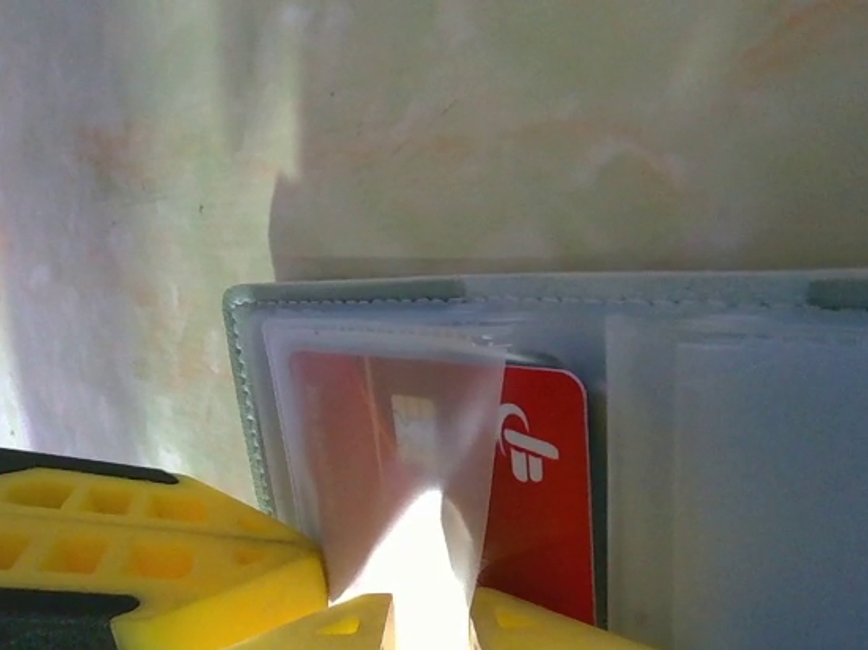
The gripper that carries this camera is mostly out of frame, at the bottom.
The card holder near (753, 398) is the target. How far do I shift sideways and vertically to align? Answer in a sentence.
Answer: Aiming the tool tip at the card holder near (753, 398) without moving forward requires 1.2in right and 1.8in up.
What's the range from the camera to the card holder near (753, 398)? Answer in a sentence.
Answer: The card holder near (753, 398) lies at roughly 2.4in from the camera.
